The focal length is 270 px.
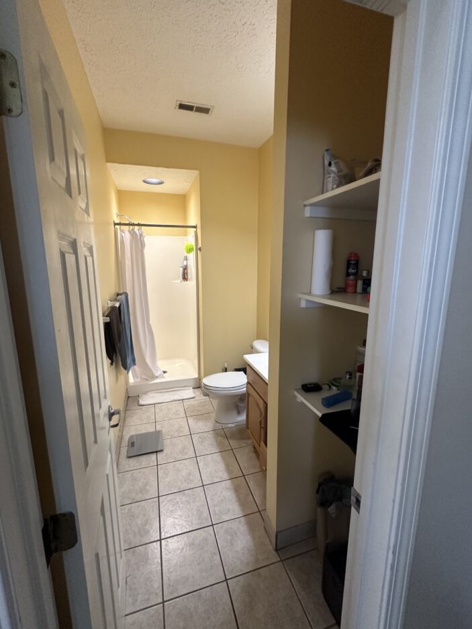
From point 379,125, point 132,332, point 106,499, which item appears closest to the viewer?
point 106,499

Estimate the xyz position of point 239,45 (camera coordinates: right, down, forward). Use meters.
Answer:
(0.02, -1.53, 1.53)

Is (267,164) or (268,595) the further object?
(267,164)

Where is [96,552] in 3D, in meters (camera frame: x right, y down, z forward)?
(-0.39, 0.66, 0.76)

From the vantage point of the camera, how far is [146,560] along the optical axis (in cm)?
142

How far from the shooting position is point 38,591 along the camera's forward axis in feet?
1.64

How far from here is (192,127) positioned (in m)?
2.42

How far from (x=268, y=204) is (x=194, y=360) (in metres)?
2.12

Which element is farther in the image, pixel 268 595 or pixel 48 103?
pixel 268 595

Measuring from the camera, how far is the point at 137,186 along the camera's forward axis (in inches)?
126

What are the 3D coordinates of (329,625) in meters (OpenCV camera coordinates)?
(0.40, 1.33, 1.17)

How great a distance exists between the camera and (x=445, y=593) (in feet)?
2.29

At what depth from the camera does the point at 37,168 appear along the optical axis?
47 centimetres

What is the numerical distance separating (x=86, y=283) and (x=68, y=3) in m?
1.45

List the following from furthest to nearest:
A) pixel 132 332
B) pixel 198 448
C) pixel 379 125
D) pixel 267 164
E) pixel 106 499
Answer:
pixel 132 332 > pixel 267 164 > pixel 198 448 > pixel 379 125 > pixel 106 499

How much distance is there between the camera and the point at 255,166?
9.32 feet

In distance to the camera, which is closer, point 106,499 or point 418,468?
point 418,468

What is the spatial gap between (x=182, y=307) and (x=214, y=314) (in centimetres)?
94

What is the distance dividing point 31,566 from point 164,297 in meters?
3.38

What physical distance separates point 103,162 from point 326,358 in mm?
2369

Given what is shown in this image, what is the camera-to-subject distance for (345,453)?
1.53m

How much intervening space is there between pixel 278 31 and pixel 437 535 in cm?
184

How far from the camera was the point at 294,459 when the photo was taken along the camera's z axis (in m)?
1.42
